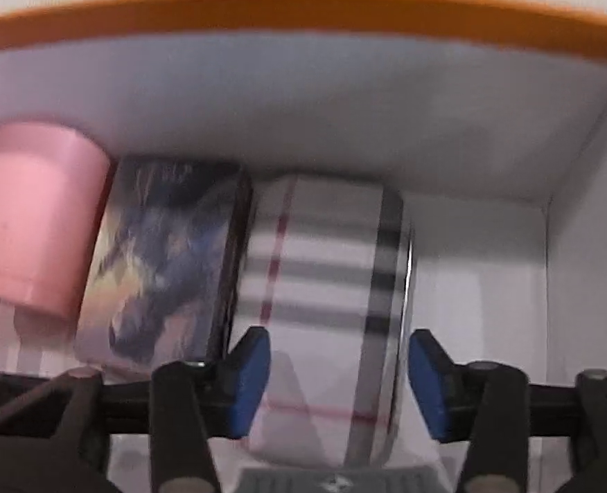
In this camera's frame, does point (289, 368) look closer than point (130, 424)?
No

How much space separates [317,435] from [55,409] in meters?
0.101

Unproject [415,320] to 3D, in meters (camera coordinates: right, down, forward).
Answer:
(0.039, 0.027, 0.178)

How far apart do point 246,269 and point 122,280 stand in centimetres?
4.8

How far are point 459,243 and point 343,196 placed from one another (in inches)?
1.86

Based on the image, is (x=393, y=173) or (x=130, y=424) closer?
(x=130, y=424)

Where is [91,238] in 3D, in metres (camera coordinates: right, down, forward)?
(-0.088, -0.003, 0.201)

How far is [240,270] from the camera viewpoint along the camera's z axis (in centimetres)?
19.0

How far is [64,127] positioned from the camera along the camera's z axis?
0.625ft

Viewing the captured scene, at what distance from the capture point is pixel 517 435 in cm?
6.8

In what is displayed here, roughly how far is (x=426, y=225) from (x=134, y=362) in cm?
12.0

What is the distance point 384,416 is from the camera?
0.539 feet

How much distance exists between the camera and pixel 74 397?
0.265 ft

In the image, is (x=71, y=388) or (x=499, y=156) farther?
(x=499, y=156)

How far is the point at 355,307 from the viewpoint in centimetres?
17.8

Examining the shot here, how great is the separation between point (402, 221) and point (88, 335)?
126 millimetres

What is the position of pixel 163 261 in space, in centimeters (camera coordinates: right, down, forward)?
(-5.2, 0.6, 18.7)

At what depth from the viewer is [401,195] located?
0.197m

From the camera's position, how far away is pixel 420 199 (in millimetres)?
197

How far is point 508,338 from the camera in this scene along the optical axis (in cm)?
17.1
